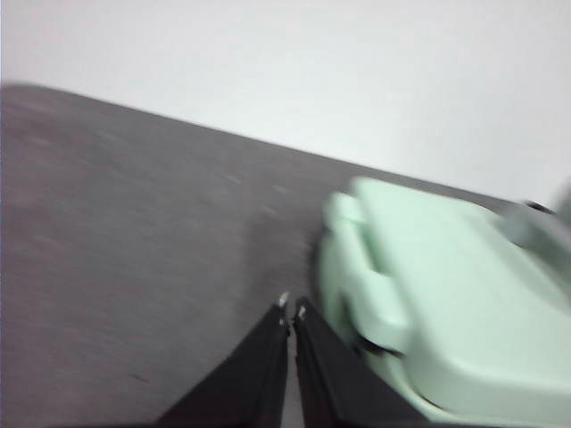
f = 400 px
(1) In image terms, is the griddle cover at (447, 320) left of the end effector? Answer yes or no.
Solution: No.
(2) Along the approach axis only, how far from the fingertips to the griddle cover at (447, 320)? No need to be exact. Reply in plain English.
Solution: Looking down the gripper's axis, the fingertips are behind the griddle cover at (447, 320) by 0.10 metres.
